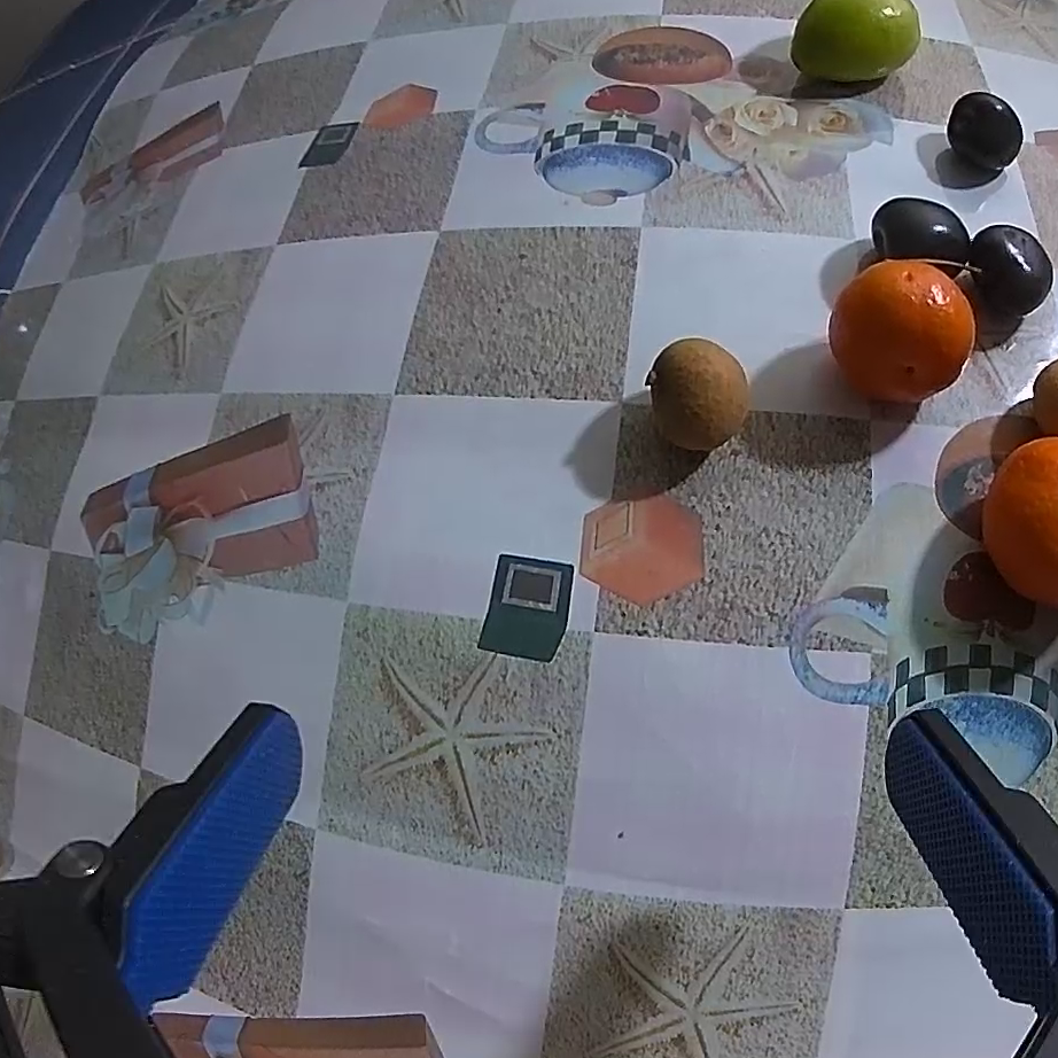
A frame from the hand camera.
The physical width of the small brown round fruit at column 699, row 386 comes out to 2.3cm.
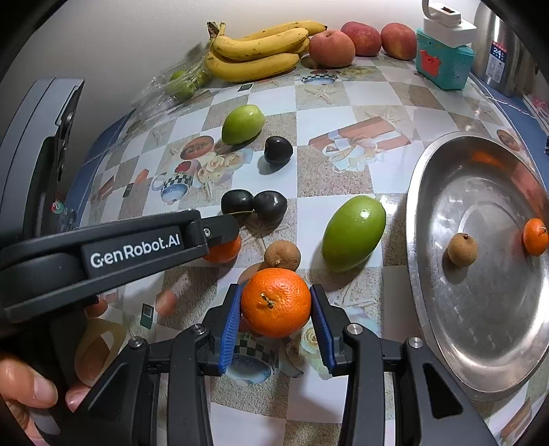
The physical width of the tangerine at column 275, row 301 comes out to 3.7cm.
